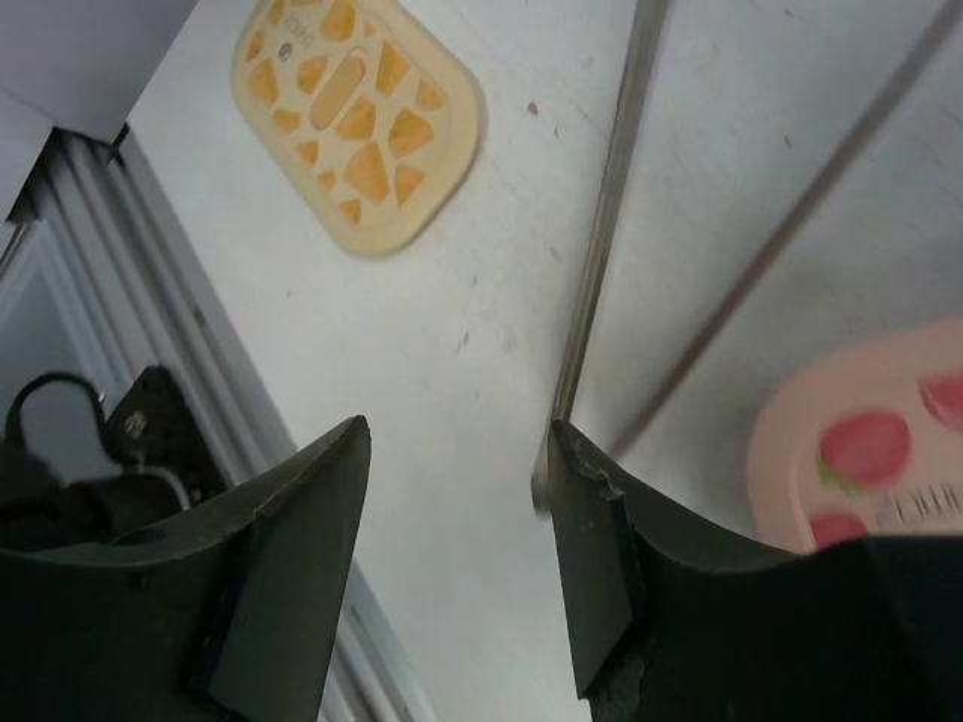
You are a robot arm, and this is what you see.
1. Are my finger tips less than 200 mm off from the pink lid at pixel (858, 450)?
yes
